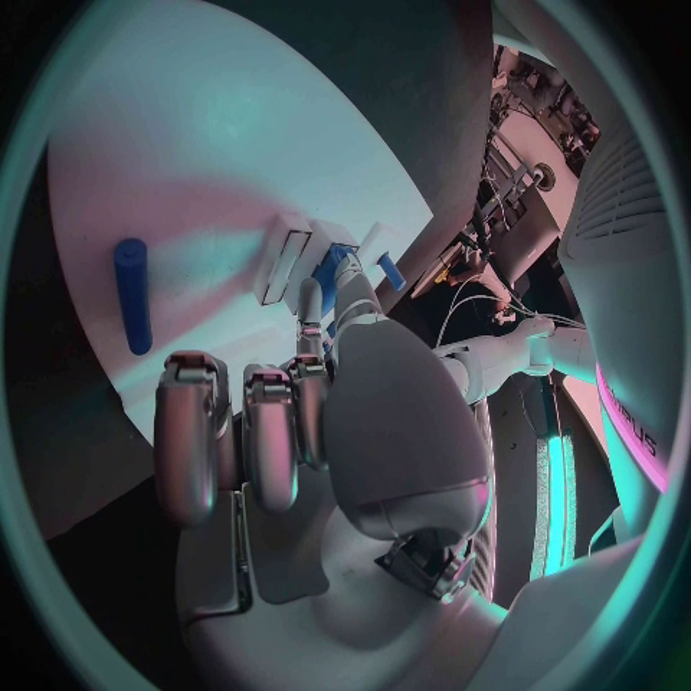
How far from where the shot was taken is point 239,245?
3.80 inches

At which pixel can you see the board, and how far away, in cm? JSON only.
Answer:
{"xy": [200, 173], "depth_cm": 5.5}

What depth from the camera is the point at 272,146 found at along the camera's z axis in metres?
0.067

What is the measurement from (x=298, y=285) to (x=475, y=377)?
35.6cm

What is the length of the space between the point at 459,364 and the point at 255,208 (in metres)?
0.370

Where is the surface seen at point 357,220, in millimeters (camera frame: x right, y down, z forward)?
(16, -87, 157)

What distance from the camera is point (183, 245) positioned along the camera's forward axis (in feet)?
0.229

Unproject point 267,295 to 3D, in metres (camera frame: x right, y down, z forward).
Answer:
(-0.051, -0.028, 0.130)

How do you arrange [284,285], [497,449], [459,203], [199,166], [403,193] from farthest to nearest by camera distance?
[497,449] > [459,203] > [403,193] > [284,285] > [199,166]

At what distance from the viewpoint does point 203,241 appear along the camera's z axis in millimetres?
77

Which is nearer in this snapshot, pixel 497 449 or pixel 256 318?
pixel 256 318

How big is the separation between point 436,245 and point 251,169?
20.68 inches

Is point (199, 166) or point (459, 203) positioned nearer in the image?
point (199, 166)

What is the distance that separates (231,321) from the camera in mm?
139

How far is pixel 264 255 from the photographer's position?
116 millimetres

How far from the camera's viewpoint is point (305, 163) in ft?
0.280

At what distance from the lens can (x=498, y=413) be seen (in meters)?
2.237

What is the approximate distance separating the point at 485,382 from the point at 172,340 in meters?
0.465

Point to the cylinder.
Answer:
[131, 295]
